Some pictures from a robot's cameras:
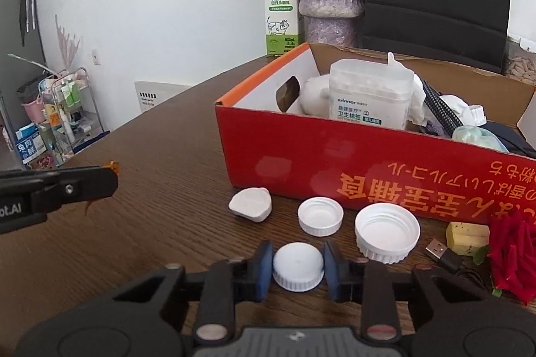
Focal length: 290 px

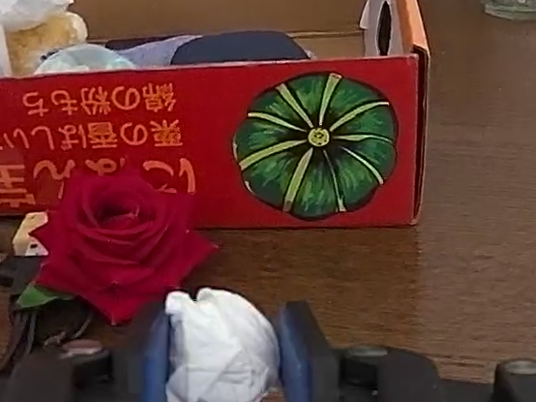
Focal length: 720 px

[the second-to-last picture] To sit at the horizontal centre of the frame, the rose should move left.
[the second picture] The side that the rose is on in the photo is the left.
